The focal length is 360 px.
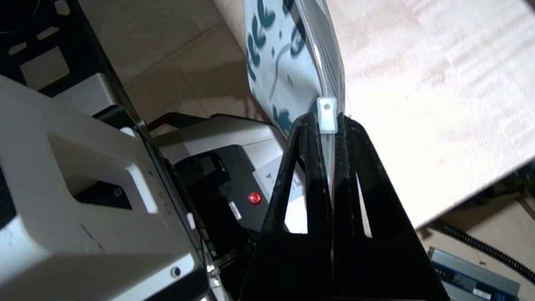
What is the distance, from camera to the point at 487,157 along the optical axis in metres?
0.241

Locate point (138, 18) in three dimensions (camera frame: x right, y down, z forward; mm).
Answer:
(-433, -448, 1231)

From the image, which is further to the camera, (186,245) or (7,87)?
(186,245)

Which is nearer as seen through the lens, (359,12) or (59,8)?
(359,12)

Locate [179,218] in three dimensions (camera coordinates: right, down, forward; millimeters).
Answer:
(-102, 80, 436)

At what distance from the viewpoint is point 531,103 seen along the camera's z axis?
0.241 meters

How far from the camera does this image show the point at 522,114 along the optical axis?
241 millimetres

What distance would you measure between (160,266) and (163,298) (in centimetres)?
4.3

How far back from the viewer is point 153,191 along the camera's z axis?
40.8cm

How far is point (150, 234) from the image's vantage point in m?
0.342

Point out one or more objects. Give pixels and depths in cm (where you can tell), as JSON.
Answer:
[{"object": "power adapter", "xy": [476, 285], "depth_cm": 84.4}, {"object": "small white zip slider", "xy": [327, 115], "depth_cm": 12.4}, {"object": "bag", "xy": [282, 41]}]

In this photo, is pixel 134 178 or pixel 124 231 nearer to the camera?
pixel 124 231

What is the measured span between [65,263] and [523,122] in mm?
316

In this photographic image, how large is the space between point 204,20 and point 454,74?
104.6 cm

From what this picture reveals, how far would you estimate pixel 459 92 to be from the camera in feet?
0.828

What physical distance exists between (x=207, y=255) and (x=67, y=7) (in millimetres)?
396

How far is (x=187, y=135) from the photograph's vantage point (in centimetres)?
84.2

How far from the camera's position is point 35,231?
8.08 inches
